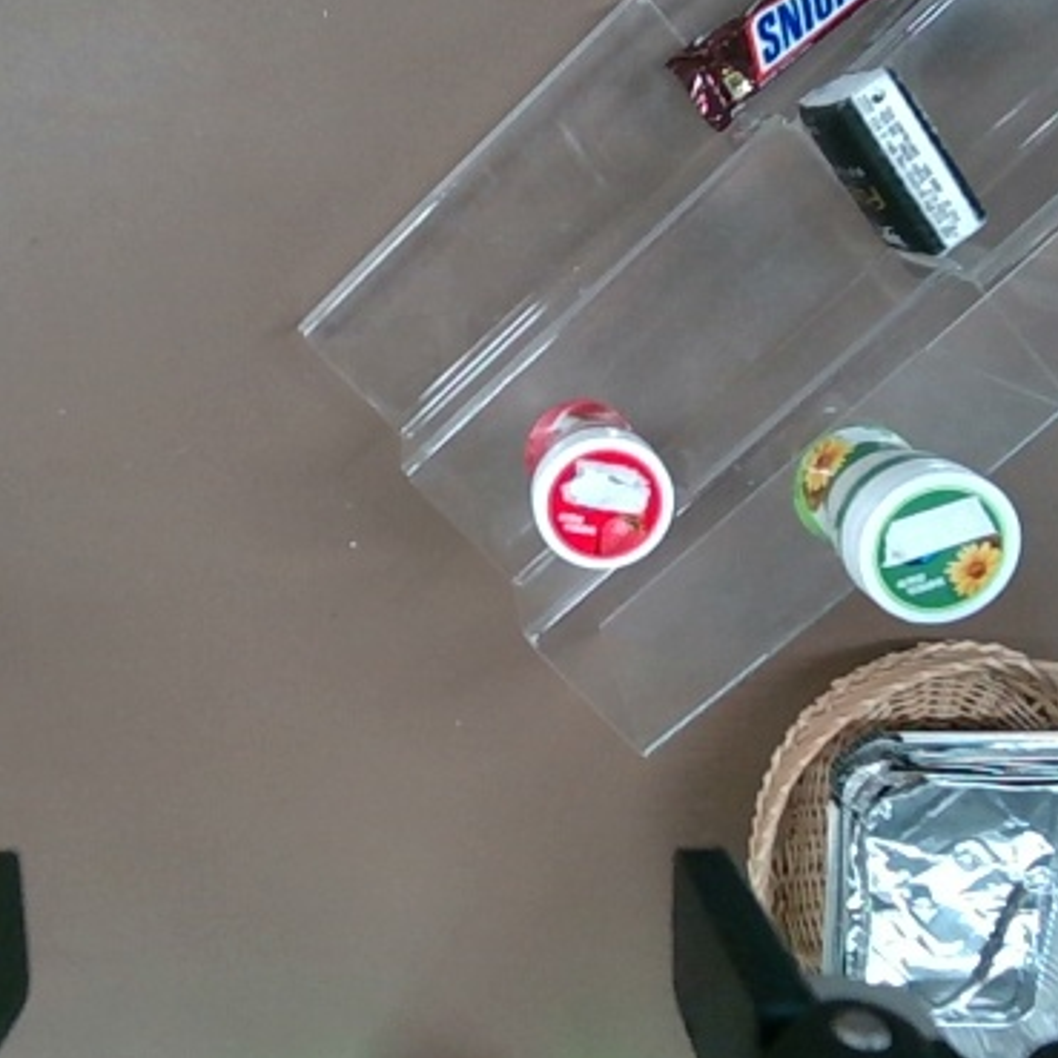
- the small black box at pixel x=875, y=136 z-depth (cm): 41.4
